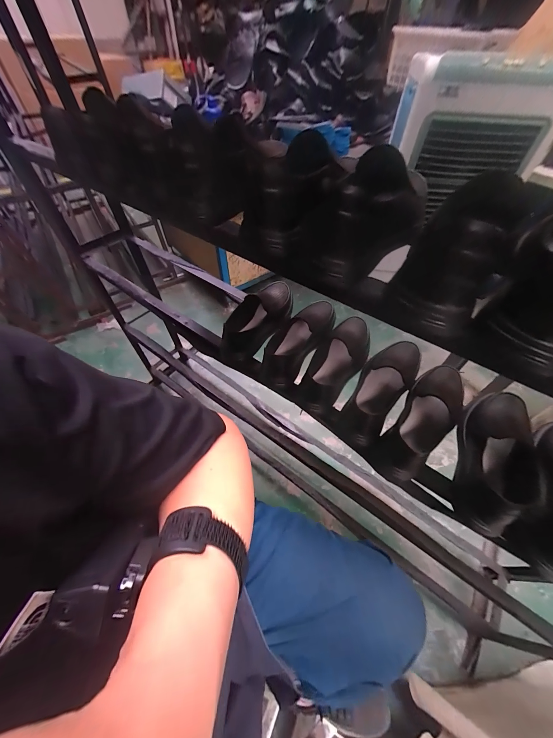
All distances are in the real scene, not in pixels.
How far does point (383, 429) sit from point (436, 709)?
67.0cm

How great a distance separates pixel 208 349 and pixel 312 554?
0.475m

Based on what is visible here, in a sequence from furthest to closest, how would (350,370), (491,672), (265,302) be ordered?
(491,672), (265,302), (350,370)

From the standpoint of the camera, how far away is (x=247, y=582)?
1.207 ft

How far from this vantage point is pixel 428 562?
94.5cm

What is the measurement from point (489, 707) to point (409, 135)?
209.1 cm

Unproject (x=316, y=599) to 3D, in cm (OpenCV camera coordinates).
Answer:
(5.0, 28.6, 33.5)

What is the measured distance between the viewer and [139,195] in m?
0.462

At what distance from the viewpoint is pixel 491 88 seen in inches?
44.62

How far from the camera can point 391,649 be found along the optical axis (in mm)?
302

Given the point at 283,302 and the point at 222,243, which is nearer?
the point at 222,243

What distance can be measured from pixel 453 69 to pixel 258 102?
101.4cm

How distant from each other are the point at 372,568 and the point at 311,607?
0.090 meters

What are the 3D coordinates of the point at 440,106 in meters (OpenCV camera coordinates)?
(0.740, -1.179, 1.212)

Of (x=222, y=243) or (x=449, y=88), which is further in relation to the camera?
(x=449, y=88)

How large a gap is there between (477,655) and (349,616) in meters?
0.908

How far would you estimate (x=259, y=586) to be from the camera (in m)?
0.363

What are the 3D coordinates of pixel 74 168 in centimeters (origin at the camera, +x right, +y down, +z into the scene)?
(-37.7, -37.4, 50.2)

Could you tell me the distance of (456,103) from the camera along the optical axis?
1.183 meters

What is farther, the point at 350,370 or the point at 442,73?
the point at 442,73

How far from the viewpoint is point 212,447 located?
24.6cm

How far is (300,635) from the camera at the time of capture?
33.4 cm

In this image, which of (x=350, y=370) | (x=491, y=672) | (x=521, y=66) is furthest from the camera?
(x=521, y=66)
